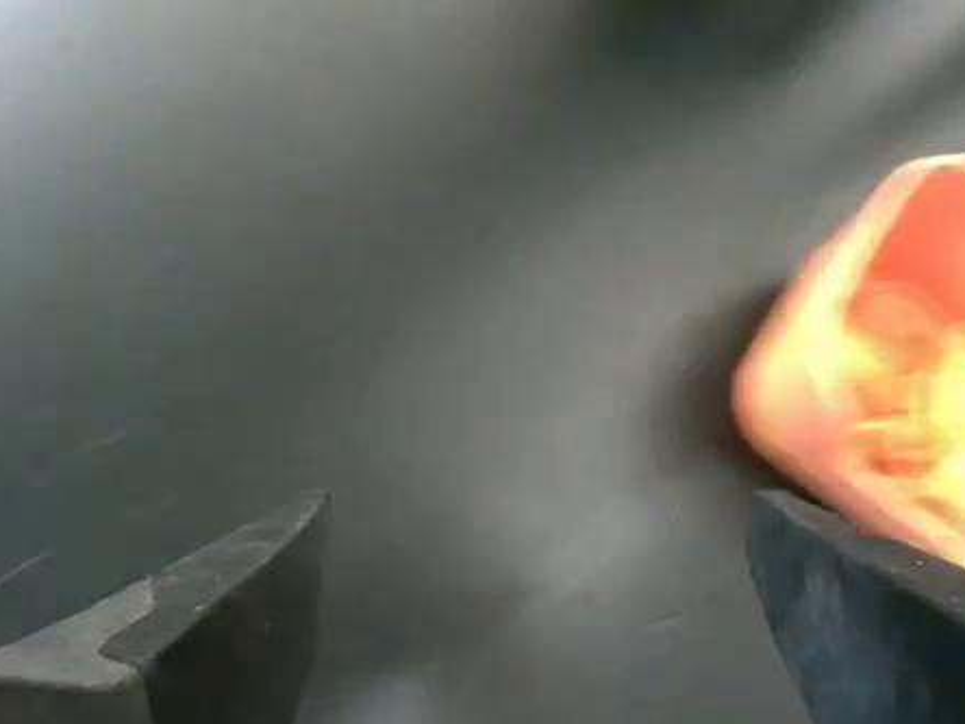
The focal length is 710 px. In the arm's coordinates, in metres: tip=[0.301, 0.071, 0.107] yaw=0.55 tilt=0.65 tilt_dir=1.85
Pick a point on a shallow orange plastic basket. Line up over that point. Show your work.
Shallow orange plastic basket: pixel (955, 372)
Where the gripper would land: (443, 557)
Offset right in the image ≈ 0.169 m
Offset up in the image ≈ 0.061 m
Image right, in the arm's axes = (cos(yaw), sin(yaw)) = (cos(0.55), sin(0.55)) = (0.853, 0.523)
Image up, in the arm's axes = (-sin(yaw), cos(yaw)) = (-0.523, 0.853)
Move = offset right × image right + offset up × image up = 0.169 × (0.853, 0.523) + 0.061 × (-0.523, 0.853) = (0.112, 0.140) m
New position = tip + move = (0.301, 0.071) + (0.112, 0.140) = (0.413, 0.211) m
Length of the move = √(0.112² + 0.140²) = 0.179 m
Lined up already (within 0.02 m)? 0.179 ≥ 0.02, so no
